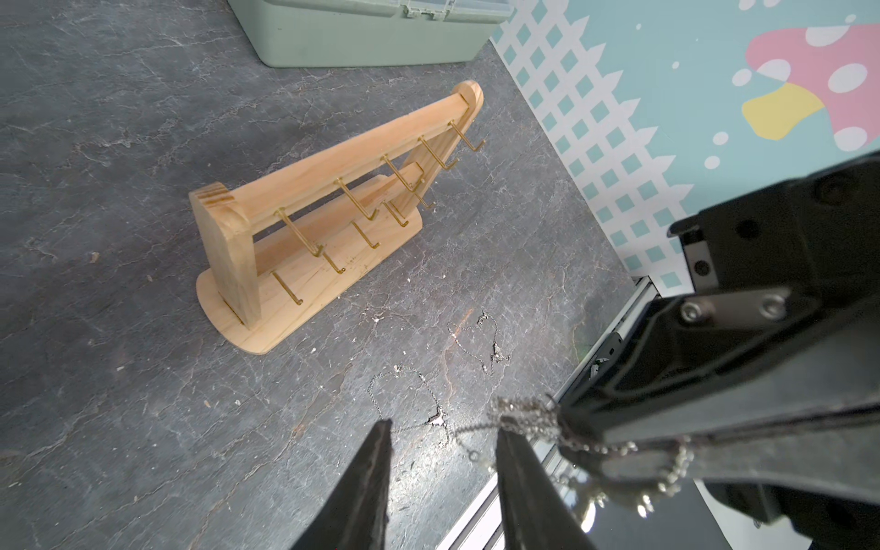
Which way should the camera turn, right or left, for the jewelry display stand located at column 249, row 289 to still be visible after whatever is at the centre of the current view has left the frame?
Left
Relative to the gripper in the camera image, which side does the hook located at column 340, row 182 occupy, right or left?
Left
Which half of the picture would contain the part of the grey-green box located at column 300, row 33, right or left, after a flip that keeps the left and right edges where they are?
Left
